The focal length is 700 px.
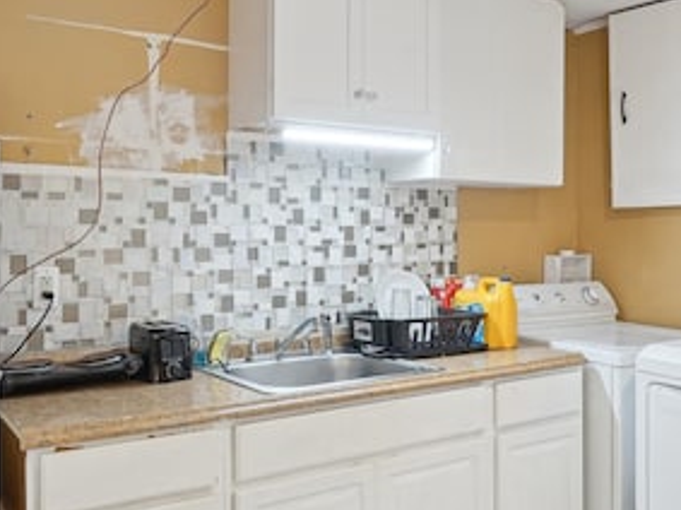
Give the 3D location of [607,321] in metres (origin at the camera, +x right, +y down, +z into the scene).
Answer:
(1.26, 0.31, 3.32)

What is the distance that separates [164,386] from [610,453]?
159 centimetres

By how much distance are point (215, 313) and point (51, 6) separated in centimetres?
113

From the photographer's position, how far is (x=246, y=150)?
8.27 feet

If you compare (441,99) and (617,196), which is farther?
(617,196)

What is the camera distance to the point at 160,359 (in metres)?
2.05

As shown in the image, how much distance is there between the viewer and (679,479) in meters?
2.24

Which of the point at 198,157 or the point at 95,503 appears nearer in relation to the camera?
the point at 95,503

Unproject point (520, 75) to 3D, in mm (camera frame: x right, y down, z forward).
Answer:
(751, -750, 2901)

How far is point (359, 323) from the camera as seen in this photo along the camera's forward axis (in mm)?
2619

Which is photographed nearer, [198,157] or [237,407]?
[237,407]

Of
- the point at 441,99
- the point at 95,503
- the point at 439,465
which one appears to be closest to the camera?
the point at 95,503

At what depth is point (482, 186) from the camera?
3.14m

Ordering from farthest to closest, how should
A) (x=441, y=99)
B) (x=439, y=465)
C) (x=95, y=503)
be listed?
(x=441, y=99) > (x=439, y=465) > (x=95, y=503)

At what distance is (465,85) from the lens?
108 inches

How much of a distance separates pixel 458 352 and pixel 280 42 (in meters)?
1.27

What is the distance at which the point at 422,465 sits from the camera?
2.17 m

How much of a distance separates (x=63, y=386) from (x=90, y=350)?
0.85 ft

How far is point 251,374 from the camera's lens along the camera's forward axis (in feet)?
7.73

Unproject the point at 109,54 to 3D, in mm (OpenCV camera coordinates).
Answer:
(-757, -659, 2260)

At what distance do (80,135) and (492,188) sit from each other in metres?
1.84

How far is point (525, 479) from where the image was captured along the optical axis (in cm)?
241

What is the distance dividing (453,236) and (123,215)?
1.47 m
